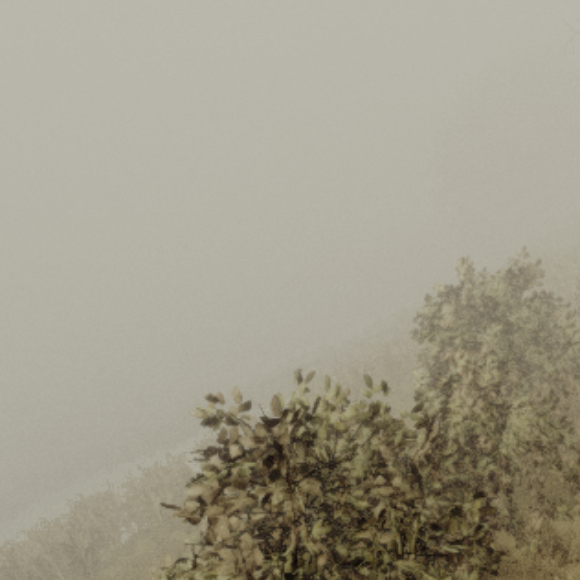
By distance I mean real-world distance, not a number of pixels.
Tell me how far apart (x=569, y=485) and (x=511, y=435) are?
60.2 inches

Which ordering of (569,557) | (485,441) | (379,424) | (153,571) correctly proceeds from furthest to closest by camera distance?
(485,441) → (569,557) → (153,571) → (379,424)

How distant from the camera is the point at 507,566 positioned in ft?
20.5

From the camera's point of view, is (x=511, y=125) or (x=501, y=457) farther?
(x=511, y=125)

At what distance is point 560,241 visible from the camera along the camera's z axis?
113ft

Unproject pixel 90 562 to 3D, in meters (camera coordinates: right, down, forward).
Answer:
(-5.71, 8.14, 18.03)

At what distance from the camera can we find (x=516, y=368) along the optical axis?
9.75 meters

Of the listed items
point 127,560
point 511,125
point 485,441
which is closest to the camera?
point 485,441

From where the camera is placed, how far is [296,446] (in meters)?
4.68

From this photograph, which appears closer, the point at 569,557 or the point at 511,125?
the point at 569,557

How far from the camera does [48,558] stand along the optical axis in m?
18.4

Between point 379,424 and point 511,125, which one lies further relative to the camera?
point 511,125

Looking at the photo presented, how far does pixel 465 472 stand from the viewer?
6.81 metres

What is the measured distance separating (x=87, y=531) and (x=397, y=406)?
1082cm

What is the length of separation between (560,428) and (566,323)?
328cm

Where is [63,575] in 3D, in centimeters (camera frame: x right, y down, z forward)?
(-664, 868, 1848)

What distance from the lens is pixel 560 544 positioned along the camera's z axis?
6.88m
